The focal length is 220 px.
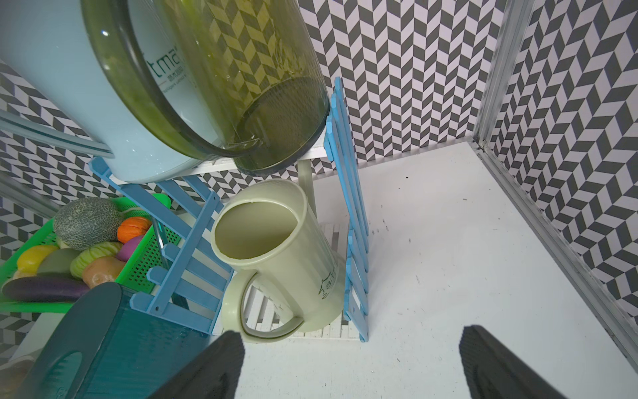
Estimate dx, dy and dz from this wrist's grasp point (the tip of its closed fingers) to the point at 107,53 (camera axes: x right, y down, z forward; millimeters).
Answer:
(-99, -111, 1)

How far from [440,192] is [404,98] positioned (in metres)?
0.214

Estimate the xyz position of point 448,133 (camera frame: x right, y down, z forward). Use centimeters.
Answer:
(31.9, -17.4, 58.6)

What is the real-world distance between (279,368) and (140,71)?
0.392 meters

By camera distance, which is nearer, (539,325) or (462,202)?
(539,325)

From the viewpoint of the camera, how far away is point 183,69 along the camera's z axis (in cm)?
20.3

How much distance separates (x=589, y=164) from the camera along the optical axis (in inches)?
13.97

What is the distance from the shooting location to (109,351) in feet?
0.892

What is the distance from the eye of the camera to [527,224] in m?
0.413

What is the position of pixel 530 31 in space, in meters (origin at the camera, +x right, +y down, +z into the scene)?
(0.371, -0.295, 0.406)

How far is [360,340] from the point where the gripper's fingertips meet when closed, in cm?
30.6

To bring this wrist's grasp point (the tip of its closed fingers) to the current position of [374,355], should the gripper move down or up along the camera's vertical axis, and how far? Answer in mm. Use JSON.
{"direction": "down", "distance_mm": 163}

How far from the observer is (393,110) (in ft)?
1.738

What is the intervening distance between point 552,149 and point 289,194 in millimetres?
495

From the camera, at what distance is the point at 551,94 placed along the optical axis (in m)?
0.392

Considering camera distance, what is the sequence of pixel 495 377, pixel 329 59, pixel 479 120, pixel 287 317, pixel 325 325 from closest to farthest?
pixel 495 377
pixel 287 317
pixel 325 325
pixel 329 59
pixel 479 120

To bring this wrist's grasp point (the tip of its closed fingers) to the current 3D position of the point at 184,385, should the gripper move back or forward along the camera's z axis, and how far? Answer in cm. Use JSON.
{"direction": "back", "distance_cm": 2.6}

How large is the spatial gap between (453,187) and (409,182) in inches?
3.60

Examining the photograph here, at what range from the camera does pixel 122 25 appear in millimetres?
93

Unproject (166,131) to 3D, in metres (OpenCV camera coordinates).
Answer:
(-0.085, -0.036, 0.118)

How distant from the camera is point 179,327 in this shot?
14.23 inches

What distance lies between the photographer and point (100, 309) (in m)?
0.293

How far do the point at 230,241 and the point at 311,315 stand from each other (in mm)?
150

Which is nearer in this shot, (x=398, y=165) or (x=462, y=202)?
(x=462, y=202)

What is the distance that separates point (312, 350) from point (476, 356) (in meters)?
0.338

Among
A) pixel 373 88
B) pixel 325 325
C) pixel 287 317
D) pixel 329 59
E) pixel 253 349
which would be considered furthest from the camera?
pixel 373 88
